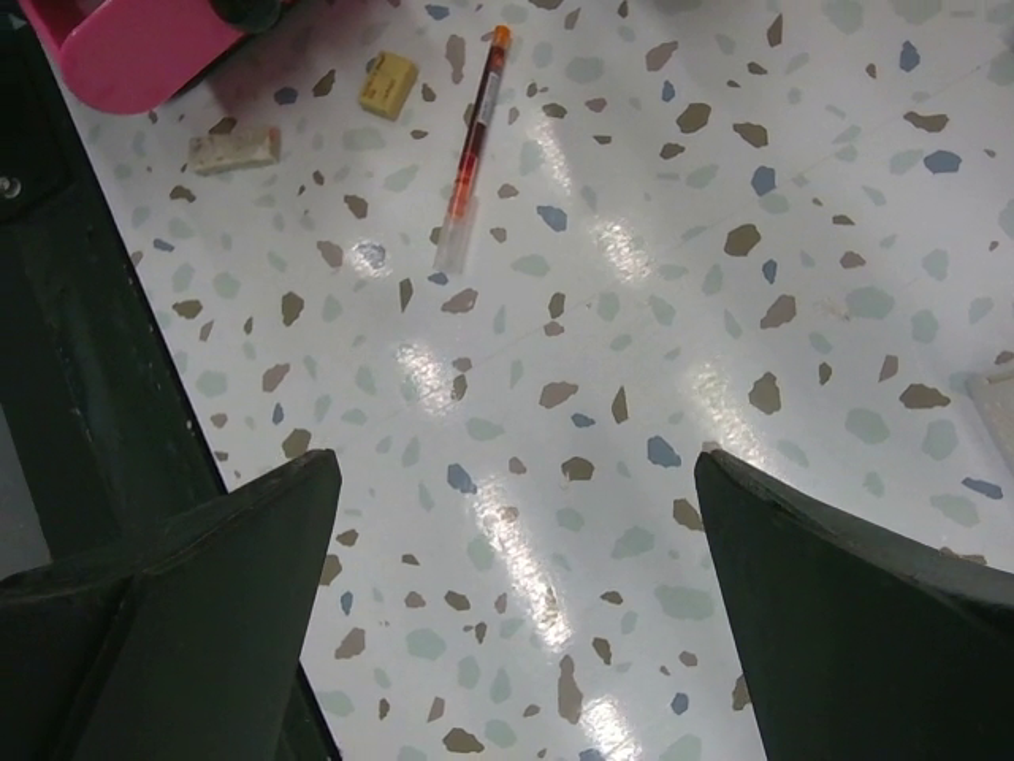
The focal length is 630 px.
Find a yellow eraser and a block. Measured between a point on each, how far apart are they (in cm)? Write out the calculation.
Yellow eraser: pixel (392, 75), depth ≈ 34.8 cm
Block: pixel (244, 149), depth ≈ 36.3 cm
Difference in the image plane ≈ 9.6 cm
Depth difference = 36.3 - 34.8 = 1.5 cm
Straight-line distance = √(difference in the image plane² + depth difference²) = √(9.6² + 1.5²) = 9.7 cm
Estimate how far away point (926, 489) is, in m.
0.280
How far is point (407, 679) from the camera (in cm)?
31.6
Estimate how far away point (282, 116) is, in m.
0.374
